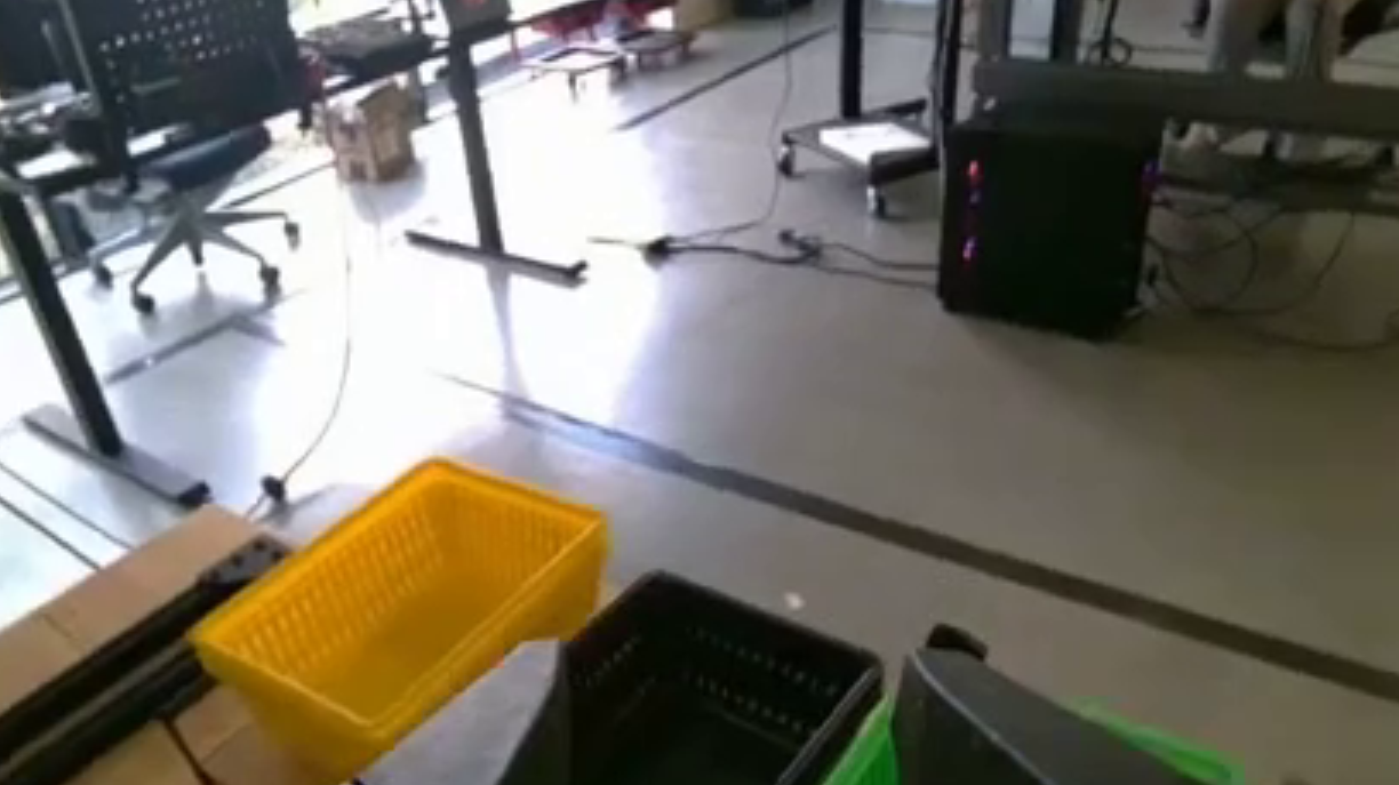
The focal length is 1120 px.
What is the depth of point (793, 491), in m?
2.324
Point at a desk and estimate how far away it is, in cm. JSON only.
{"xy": [1335, 107], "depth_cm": 245.4}
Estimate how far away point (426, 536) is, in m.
0.591
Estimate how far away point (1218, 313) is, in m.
2.786
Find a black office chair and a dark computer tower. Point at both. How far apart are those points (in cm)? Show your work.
Black office chair: at (186, 80), depth: about 231.6 cm
Dark computer tower: at (1050, 217), depth: about 269.4 cm
Difference across the image: about 195.1 cm
Depth difference = 269.4 - 231.6 = 37.8 cm
Straight-line distance = sqrt(difference across the image^2 + depth difference^2) = sqrt(195.1^2 + 37.8^2) = 198.7 cm
